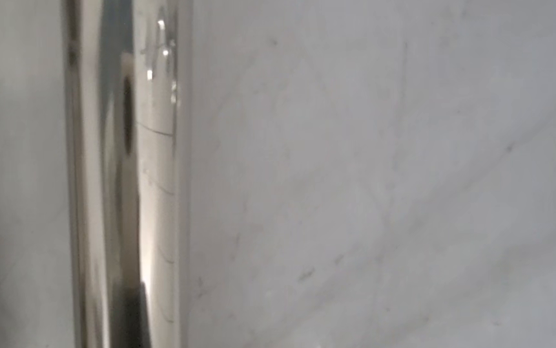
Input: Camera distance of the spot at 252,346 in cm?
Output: 10.0
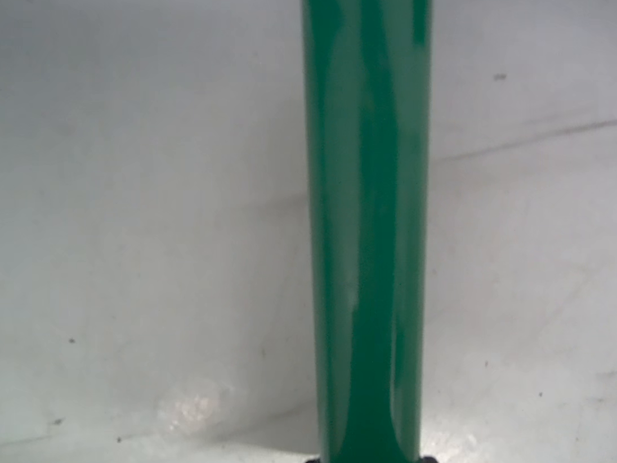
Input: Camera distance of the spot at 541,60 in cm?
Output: 8.5
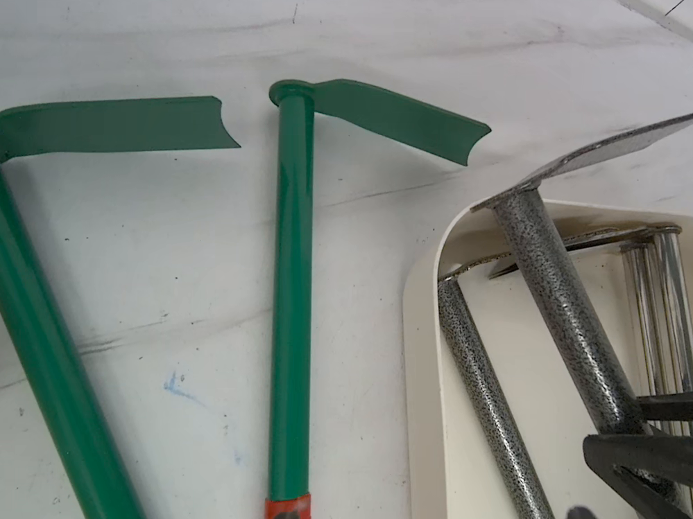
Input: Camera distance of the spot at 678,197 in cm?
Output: 40.3
